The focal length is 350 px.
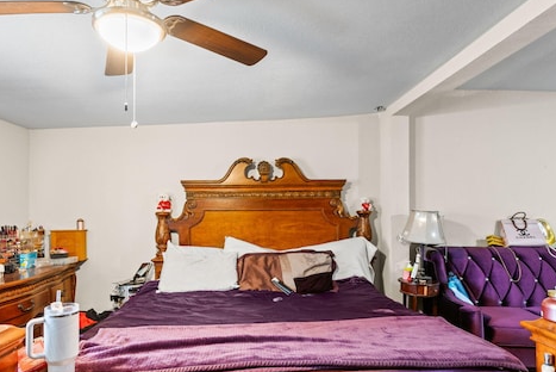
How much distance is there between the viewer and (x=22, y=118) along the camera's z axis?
10.7 feet

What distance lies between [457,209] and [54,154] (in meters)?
4.11

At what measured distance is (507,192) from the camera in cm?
333

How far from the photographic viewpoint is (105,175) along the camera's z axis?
3.57m

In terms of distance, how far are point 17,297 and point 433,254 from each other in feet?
11.2

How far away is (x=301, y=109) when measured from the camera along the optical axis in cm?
324

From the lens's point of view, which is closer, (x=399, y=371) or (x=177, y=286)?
(x=399, y=371)

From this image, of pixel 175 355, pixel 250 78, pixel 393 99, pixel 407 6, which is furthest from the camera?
pixel 393 99

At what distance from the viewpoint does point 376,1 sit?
166 centimetres

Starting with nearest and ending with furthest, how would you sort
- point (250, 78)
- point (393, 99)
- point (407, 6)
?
1. point (407, 6)
2. point (250, 78)
3. point (393, 99)

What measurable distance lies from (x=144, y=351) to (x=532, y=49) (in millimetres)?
2889

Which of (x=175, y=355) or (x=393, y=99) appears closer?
(x=175, y=355)

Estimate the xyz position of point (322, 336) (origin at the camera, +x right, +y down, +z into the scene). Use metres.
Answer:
(0.19, 0.67, 1.50)

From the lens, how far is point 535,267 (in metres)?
2.93

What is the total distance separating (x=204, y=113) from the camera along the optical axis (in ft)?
10.8

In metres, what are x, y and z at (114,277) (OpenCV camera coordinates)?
(-1.71, 0.96, 3.49)

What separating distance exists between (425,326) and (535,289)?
1802 millimetres

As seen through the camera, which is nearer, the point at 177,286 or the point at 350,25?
the point at 350,25

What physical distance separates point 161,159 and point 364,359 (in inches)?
115

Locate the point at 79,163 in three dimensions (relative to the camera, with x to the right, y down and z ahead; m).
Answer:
(-2.10, -0.23, 3.58)

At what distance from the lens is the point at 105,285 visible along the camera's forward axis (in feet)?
11.4

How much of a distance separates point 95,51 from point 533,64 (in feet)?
9.81

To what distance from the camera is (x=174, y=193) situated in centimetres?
354
